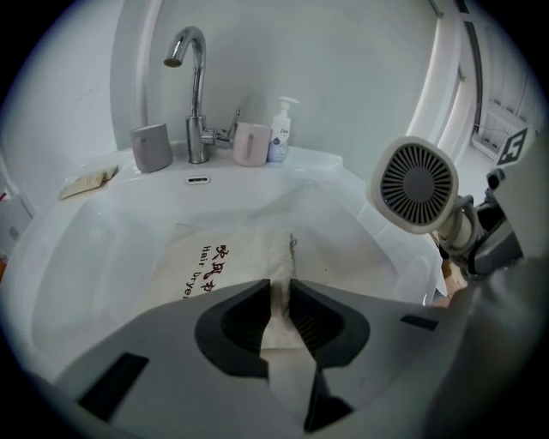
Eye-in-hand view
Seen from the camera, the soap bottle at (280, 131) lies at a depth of twenty-eight centimetres.
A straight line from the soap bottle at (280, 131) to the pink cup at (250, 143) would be nine centimetres long.
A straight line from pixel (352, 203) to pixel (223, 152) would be thirty-six centimetres long.
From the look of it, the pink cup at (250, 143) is twenty-five centimetres from the camera.
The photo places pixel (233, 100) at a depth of thirty-three centimetres.
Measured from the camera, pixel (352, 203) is thirty centimetres away.
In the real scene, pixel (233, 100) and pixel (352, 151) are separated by sixty-three centimetres, point to point.
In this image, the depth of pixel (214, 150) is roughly thirty centimetres.
